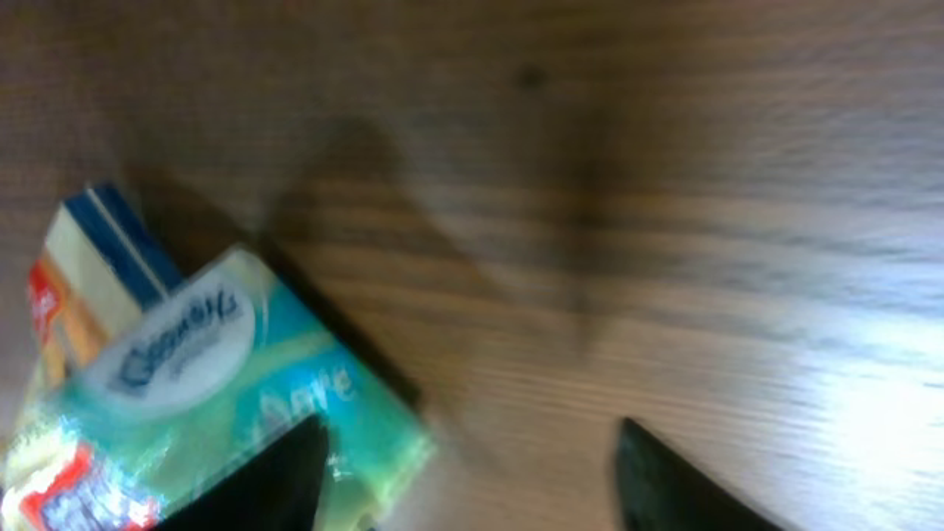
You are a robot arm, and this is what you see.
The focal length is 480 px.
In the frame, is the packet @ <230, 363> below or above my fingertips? above
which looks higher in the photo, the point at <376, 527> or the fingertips the fingertips
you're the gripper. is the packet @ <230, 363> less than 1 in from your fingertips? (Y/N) N
